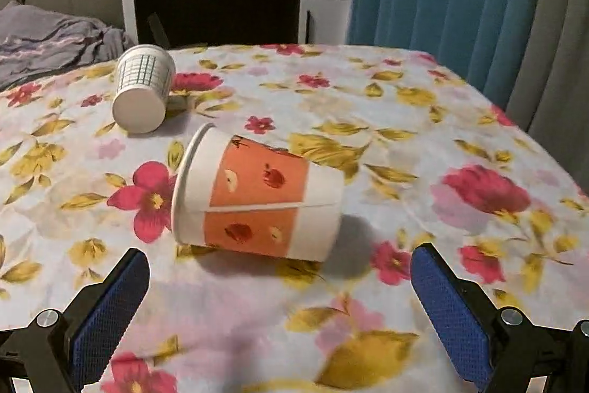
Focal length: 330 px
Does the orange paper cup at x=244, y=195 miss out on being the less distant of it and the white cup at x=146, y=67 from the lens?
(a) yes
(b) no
(b) no
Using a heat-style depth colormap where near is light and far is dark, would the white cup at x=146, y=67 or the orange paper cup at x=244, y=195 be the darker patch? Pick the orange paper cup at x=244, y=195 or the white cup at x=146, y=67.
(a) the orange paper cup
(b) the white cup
(b) the white cup
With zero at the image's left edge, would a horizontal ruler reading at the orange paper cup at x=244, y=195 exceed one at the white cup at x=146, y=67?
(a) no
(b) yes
(b) yes
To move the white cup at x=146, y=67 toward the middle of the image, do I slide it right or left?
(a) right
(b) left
(a) right
